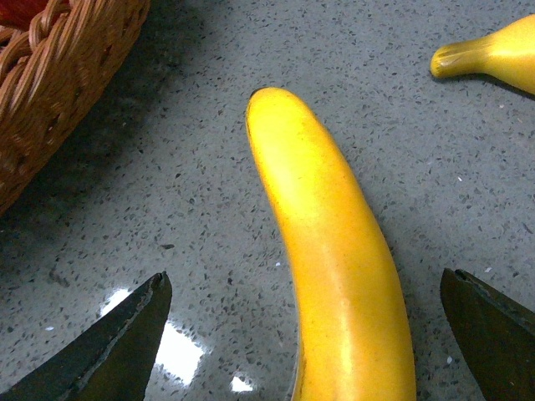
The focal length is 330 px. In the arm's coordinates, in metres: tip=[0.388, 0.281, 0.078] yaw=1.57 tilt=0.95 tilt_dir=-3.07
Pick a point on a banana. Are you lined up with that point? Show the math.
Banana: pixel (355, 346)
Going straight down, the gripper lands at: (295, 291)
Offset right in the image ≈ 0.018 m
Offset up in the image ≈ -0.019 m
Image right, in the arm's axes = (cos(yaw), sin(yaw)) = (cos(1.57), sin(1.57)) = (0.001, 1.000)
Image up, in the arm's axes = (-sin(yaw), cos(yaw)) = (-1.000, 0.001)
Move = offset right · image right + offset up · image up = 0.018 · (0.001, 1.000) + (-0.019) · (-1.000, 0.001) = (0.019, 0.018) m
Target = tip + move = (0.388, 0.281) + (0.019, 0.018) = (0.407, 0.299) m
Distance to move = √(0.019² + 0.018²) = 0.026 m
Lined up (within 0.02 m)? 0.026 ≥ 0.02, so no
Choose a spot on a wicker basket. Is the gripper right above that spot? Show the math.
Wicker basket: pixel (58, 66)
Going straight down, the gripper lands at: (295, 291)
Offset right in the image ≈ -0.093 m
Offset up in the image ≈ 0.083 m
Image right, in the arm's axes = (cos(yaw), sin(yaw)) = (cos(1.57), sin(1.57)) = (0.001, 1.000)
Image up, in the arm's axes = (-sin(yaw), cos(yaw)) = (-1.000, 0.001)
Move = offset right · image right + offset up · image up = -0.093 · (0.001, 1.000) + 0.083 · (-1.000, 0.001) = (-0.083, -0.093) m
Target = tip + move = (0.388, 0.281) + (-0.083, -0.093) = (0.305, 0.188) m
Distance to move = √((-0.083)² + (-0.093)²) = 0.125 m
Lined up (within 0.02 m)? 0.125 ≥ 0.02, so no
